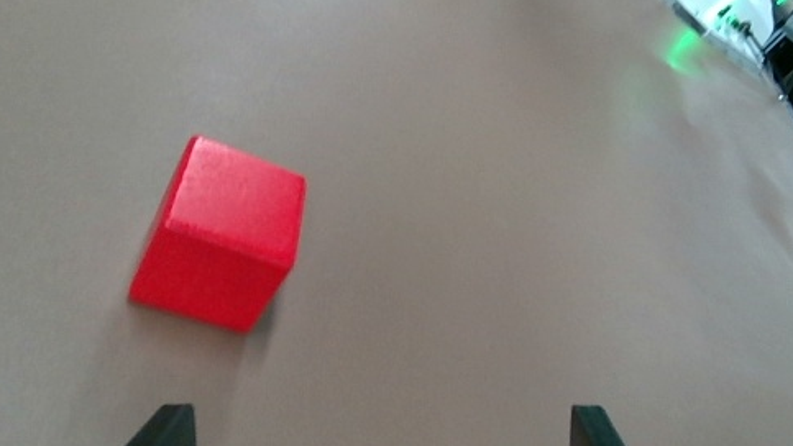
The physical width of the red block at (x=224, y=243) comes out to 2.0 inches.
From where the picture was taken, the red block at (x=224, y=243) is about 8.9 inches away.
